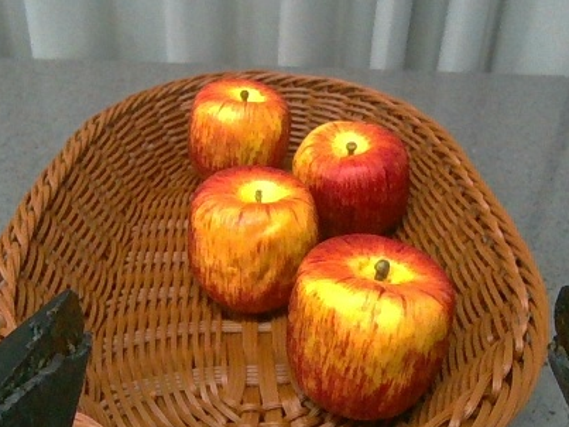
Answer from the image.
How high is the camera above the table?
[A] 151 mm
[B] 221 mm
[B] 221 mm

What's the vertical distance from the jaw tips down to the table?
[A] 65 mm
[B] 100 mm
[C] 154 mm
[C] 154 mm

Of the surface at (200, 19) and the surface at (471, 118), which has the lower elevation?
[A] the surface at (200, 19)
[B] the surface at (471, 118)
[B] the surface at (471, 118)

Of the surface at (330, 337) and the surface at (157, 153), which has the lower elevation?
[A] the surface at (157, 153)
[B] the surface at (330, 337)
[A] the surface at (157, 153)

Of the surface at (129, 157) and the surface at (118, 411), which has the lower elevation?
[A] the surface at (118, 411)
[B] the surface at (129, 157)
[A] the surface at (118, 411)

